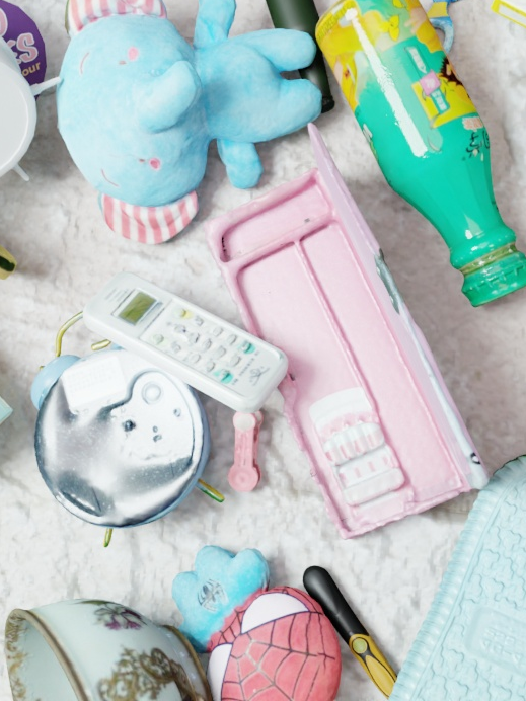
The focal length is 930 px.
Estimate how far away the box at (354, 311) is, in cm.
56.7
